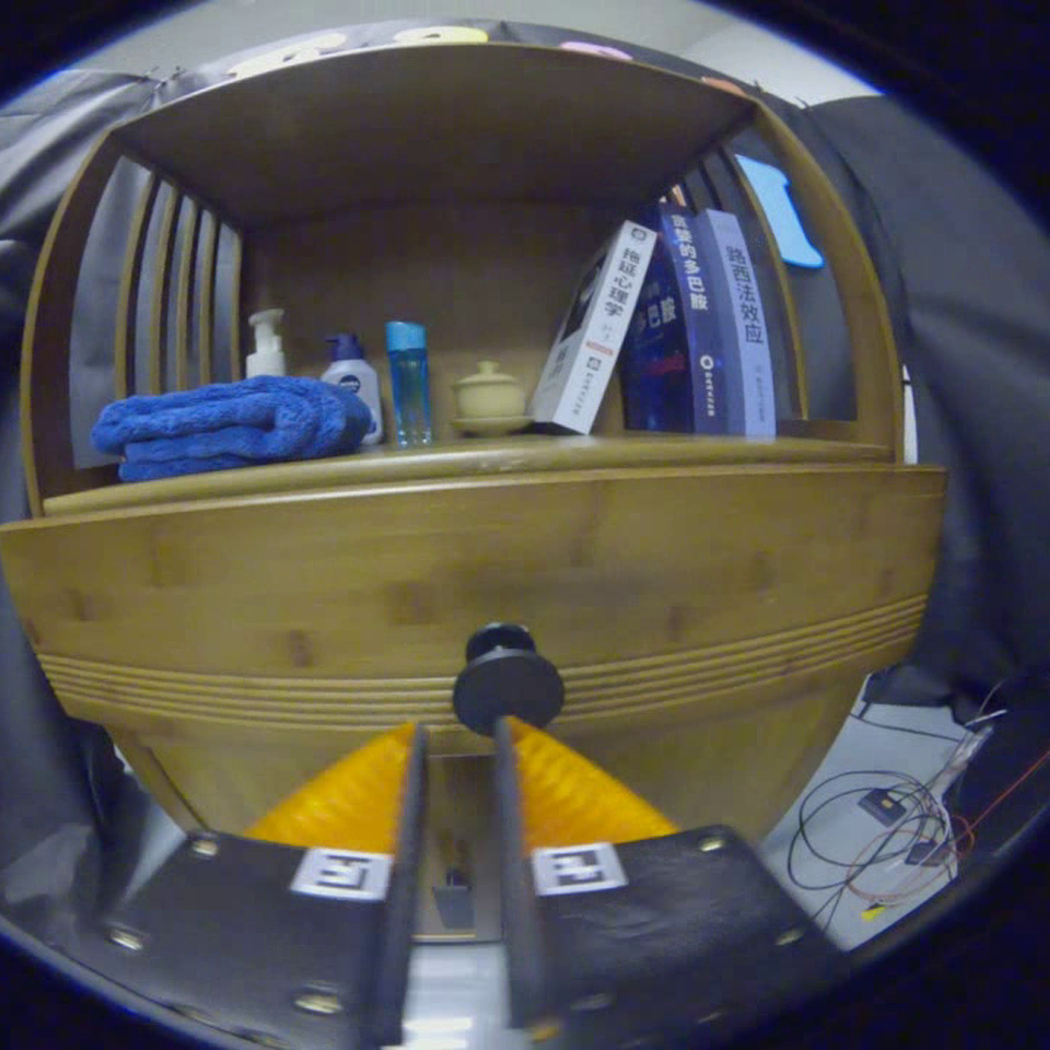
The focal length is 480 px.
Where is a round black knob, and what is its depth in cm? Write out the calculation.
Position in the image: (508, 680)
Endpoints: (453, 687), (556, 670)
Size in pixels = √((556 − 453)² + (687 − 670)²) = 104 px
True size ≈ 3.5 cm
Distance from the camera = focal length × true size ÷ size in pixels = 480 × 3.5 ÷ 104 = 16.2 cm
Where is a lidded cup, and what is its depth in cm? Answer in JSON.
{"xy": [490, 397], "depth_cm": 42.9}
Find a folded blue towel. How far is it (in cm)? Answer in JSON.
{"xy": [231, 425], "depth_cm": 25.3}
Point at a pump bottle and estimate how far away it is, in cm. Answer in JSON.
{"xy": [267, 346], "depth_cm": 44.2}
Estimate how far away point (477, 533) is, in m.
0.20
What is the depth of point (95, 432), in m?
0.24
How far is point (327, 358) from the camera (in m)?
0.52
